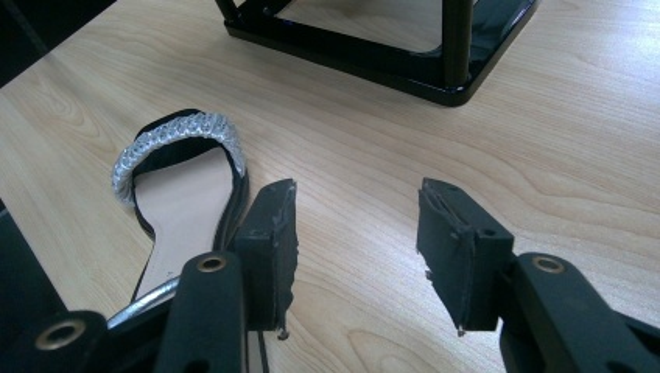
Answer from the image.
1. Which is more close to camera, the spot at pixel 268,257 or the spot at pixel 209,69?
The spot at pixel 268,257.
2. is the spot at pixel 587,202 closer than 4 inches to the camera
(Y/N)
N.
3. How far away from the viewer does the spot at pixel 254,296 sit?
Around 3 inches.
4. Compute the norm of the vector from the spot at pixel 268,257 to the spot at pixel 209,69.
Around 12 inches.
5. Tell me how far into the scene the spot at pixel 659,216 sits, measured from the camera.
Around 6 inches.
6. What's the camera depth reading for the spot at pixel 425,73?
Around 9 inches.
